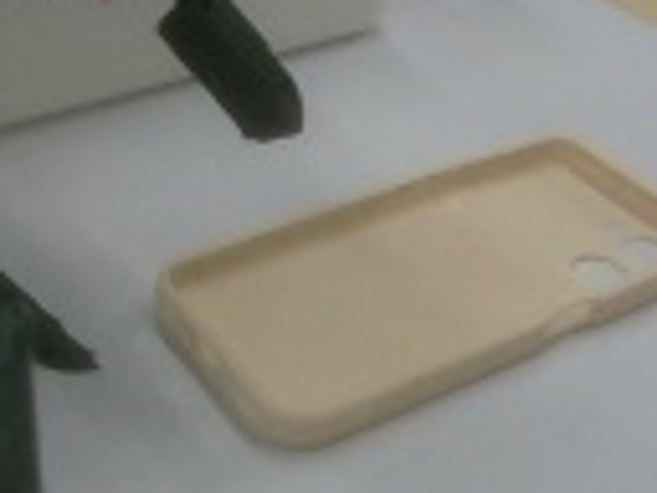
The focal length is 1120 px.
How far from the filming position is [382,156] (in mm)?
406

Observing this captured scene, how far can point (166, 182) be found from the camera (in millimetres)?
387

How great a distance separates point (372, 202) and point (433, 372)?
83 millimetres

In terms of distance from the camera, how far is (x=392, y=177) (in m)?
0.395

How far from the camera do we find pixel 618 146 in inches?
16.54

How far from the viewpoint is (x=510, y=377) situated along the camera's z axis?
312mm

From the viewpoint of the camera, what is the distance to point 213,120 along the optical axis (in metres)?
0.420

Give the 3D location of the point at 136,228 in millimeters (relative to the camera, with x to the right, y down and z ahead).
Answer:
(-62, -6, 364)

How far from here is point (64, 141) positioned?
405 millimetres

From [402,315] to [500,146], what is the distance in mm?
110

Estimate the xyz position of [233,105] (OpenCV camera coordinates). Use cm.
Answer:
(-2.3, -3.4, 27.4)

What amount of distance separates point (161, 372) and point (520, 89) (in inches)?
8.41

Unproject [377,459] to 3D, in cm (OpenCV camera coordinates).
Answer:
(1.3, 5.5, 28.5)

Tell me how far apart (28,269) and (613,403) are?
179 millimetres

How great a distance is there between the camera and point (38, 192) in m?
0.378

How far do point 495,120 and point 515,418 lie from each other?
0.163 meters

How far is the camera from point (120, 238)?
0.358m

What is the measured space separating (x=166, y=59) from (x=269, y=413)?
18.7cm
